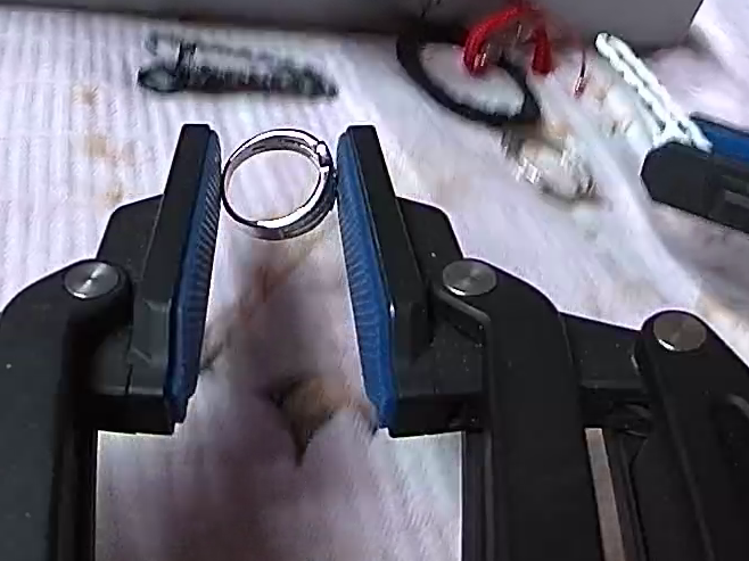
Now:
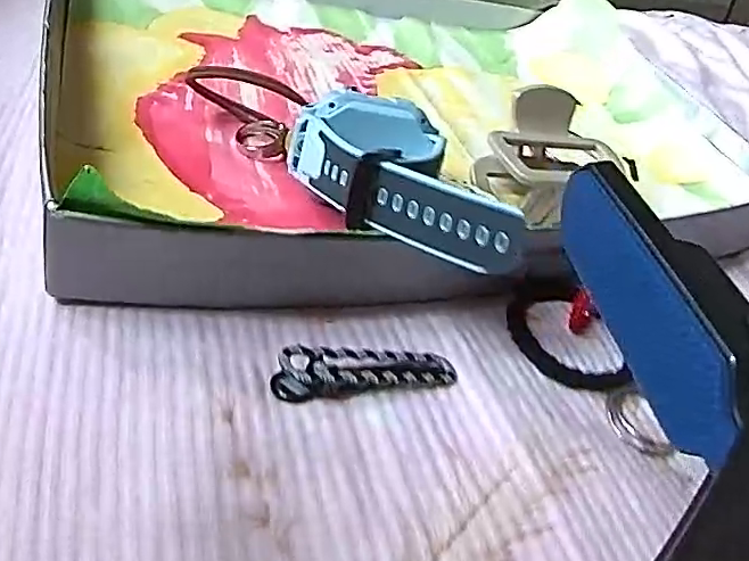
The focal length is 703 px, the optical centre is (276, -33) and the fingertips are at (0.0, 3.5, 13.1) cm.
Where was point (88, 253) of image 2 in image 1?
out of view
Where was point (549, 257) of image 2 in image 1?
out of view
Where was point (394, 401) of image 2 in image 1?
[268, 104]
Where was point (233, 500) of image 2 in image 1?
[86, 176]
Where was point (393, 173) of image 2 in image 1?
out of view
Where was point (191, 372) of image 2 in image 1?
[57, 59]
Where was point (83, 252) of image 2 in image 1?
out of view
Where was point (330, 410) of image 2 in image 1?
[199, 103]
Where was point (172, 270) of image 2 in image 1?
out of view
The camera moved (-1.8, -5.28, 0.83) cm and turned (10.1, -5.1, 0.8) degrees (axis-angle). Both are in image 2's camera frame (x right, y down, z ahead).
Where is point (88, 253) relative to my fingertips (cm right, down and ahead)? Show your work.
In image 1: out of view, so can't triangulate
Depth by eye ≈ 17.3 cm
Right of the camera ≈ -5.1 cm
Down from the camera ≈ 7.7 cm
Offset = (right, down, depth) - fingertips = (-5.1, 7.7, 17.3) - (0.0, 3.5, 13.1) = (-5.1, 4.2, 4.2) cm
Between the fingers? no
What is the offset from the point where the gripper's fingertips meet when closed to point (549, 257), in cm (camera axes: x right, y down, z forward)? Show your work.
In image 1: out of view, so can't triangulate
Depth by eye ≈ 21.6 cm
Right of the camera ≈ 9.5 cm
Down from the camera ≈ 10.1 cm
Offset = (right, down, depth) - fingertips = (9.5, 10.1, 21.6) - (0.0, 3.5, 13.1) = (9.5, 6.6, 8.5) cm
Between the fingers? no
